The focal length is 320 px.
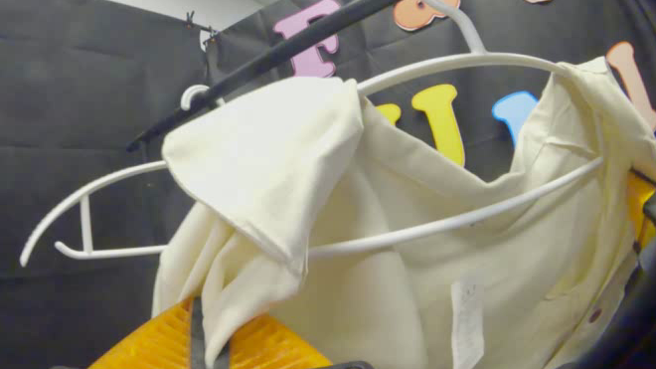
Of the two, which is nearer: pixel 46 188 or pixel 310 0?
pixel 46 188

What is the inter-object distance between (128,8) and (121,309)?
1.363 m

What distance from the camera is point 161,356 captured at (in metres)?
0.083

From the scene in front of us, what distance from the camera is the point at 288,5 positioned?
44.91 inches

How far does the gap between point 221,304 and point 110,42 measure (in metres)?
1.224

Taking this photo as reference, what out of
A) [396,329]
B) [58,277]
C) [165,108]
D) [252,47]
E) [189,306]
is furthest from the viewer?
[252,47]

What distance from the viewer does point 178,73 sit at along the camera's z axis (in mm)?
1087

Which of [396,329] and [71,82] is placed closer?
[396,329]

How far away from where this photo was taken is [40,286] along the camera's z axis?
18.95 inches

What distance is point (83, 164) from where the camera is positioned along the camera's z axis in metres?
0.656

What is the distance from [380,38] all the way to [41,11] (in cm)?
121.9

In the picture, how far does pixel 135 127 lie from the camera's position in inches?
33.06

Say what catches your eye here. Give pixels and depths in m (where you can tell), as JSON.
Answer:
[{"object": "black rail", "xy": [365, 9], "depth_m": 0.214}, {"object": "white hanger", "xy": [464, 64]}, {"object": "cream shirt", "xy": [414, 223]}]

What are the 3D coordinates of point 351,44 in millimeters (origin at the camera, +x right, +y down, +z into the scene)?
(111, -517, 981)

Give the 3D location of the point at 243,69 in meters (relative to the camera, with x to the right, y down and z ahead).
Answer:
(-0.078, -0.128, 0.282)

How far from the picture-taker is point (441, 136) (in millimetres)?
775

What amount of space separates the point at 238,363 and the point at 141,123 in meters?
0.999

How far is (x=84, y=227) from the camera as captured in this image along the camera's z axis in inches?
8.27
